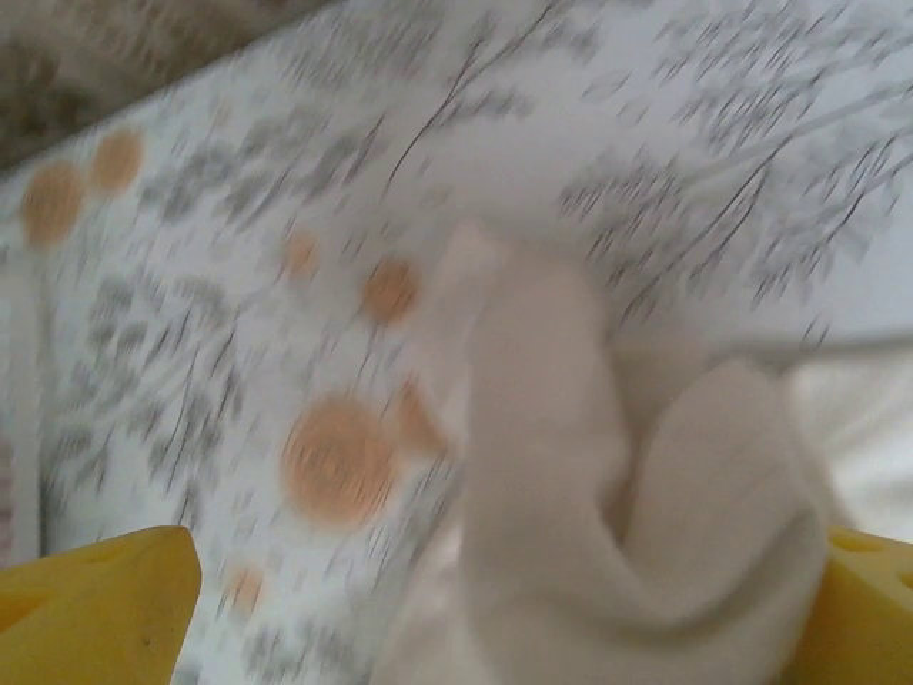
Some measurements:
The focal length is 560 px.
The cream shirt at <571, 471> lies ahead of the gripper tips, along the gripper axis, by 0.031 metres.
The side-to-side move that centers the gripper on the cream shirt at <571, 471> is 0.023 metres to the right.
